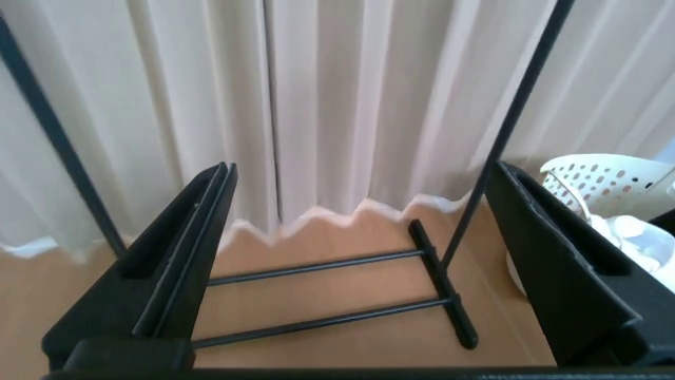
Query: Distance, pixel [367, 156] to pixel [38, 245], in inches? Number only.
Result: 38.4
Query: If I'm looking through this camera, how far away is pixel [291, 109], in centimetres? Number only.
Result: 79.7
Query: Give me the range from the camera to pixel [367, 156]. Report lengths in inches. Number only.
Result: 38.7
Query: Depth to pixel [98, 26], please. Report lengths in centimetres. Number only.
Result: 62.5
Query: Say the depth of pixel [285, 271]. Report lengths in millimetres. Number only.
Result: 965
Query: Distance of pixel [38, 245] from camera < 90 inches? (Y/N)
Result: Y
